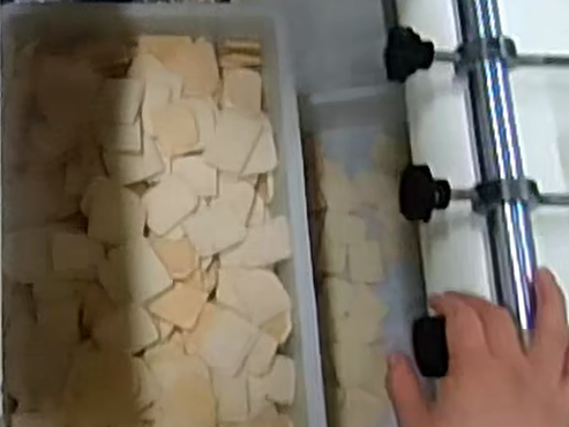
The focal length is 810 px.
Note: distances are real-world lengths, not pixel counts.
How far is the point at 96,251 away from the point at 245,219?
0.693ft

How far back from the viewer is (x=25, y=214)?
3.193ft

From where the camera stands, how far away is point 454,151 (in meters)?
0.609

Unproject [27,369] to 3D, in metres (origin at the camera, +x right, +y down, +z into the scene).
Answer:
(-0.315, 0.194, 0.967)

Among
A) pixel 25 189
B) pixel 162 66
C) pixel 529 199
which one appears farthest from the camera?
pixel 162 66

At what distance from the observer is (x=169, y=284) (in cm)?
103.0

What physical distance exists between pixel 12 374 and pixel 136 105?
15.14 inches

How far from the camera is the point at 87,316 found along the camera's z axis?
0.987 meters

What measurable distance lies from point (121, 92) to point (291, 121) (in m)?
0.229

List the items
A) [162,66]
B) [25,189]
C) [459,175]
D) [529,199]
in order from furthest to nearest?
[162,66] > [25,189] > [459,175] > [529,199]

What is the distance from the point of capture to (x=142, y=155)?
1.053m

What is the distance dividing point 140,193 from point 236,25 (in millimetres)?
287

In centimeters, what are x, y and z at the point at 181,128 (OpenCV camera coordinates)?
(-13.9, -11.3, 108.8)

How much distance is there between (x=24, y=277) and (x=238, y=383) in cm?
30.0

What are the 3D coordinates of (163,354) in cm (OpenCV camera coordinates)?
(-15.3, 17.6, 101.5)

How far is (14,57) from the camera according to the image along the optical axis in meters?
1.000

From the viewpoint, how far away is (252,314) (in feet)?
3.491

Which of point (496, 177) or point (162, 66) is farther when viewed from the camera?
point (162, 66)

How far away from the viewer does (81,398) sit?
0.970m

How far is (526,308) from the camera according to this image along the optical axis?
0.527 m

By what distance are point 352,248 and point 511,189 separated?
3.164 ft

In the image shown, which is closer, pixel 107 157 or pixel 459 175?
pixel 459 175

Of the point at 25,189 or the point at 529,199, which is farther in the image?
the point at 25,189
